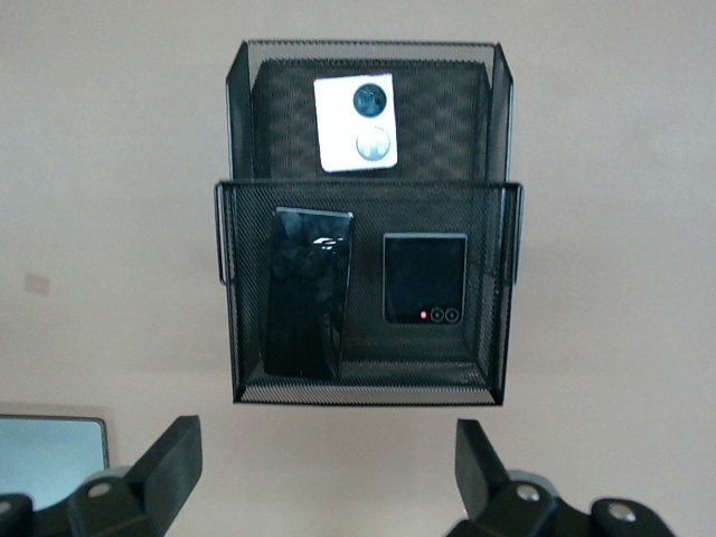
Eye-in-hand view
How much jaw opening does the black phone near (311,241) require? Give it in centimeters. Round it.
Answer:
It's about 7 cm across.
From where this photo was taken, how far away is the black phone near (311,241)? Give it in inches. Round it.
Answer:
Looks like 15 in.
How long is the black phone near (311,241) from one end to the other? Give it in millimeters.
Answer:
About 155 mm.
